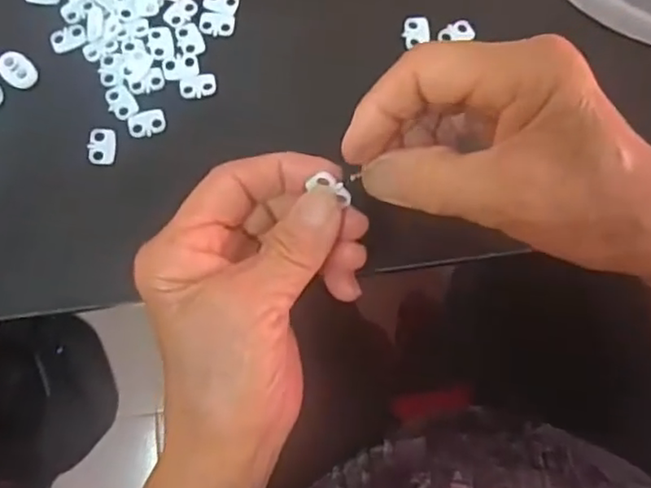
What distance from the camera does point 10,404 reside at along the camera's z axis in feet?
3.338

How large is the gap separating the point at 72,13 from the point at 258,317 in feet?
0.697

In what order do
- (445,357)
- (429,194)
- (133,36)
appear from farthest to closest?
1. (445,357)
2. (133,36)
3. (429,194)

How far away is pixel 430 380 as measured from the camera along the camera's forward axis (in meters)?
0.635

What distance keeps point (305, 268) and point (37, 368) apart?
2.991 ft

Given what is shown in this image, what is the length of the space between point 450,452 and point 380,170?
239 mm

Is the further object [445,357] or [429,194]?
[445,357]

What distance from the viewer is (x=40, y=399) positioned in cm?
102.1

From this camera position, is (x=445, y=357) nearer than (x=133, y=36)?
No

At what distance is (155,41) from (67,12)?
5.1cm

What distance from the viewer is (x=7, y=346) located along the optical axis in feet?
3.307

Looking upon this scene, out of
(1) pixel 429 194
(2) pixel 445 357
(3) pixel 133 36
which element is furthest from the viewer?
(2) pixel 445 357

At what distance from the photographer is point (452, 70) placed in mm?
207

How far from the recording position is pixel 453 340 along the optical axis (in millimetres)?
634

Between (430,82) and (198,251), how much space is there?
10.2cm

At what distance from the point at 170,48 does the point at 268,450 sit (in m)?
0.205

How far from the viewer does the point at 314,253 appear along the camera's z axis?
236mm

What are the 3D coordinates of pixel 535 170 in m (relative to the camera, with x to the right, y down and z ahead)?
(0.066, -0.024, 0.198)

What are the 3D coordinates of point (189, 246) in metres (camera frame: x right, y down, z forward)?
(-0.050, 0.000, 0.226)

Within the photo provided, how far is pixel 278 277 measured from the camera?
0.743 ft

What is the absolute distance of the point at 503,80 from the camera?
200 mm

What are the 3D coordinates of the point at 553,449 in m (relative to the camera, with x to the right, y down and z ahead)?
(0.145, 0.130, 0.420)
